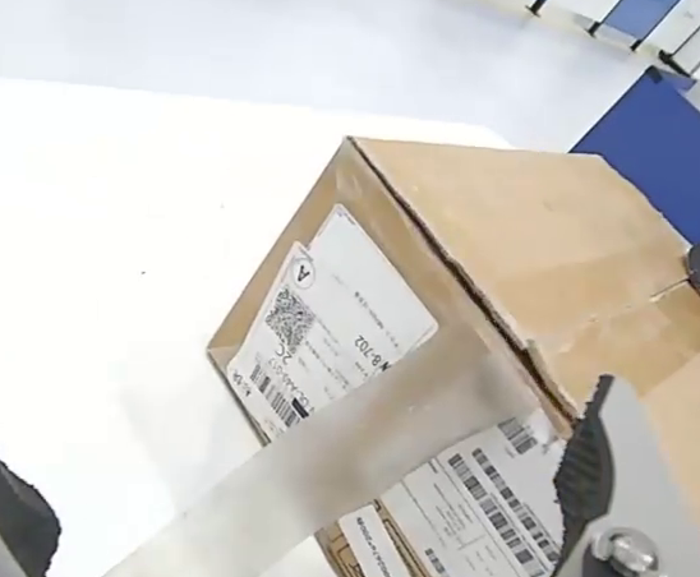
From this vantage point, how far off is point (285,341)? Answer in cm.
31.4 centimeters
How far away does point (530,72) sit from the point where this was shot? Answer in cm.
417.8 centimeters
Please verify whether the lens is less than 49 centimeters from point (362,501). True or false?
true
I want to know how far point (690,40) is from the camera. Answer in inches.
264.9 inches
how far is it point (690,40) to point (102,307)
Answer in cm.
775.9 centimeters
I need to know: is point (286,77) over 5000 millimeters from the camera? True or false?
false
